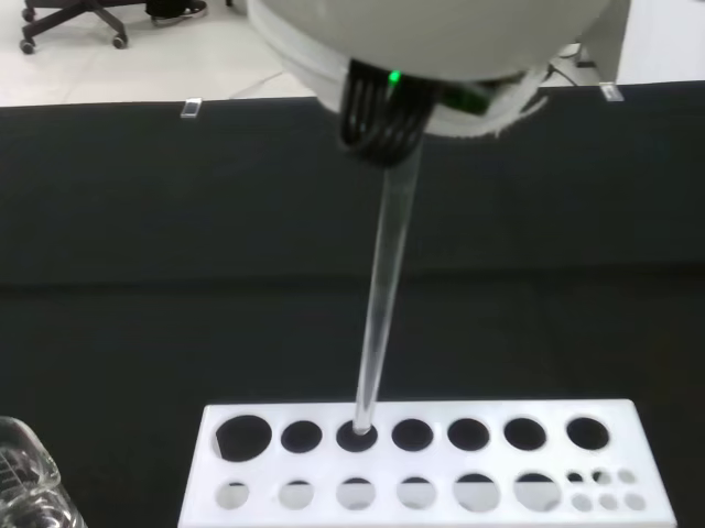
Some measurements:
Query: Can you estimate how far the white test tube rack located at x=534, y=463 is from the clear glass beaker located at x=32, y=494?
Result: 24.2 centimetres
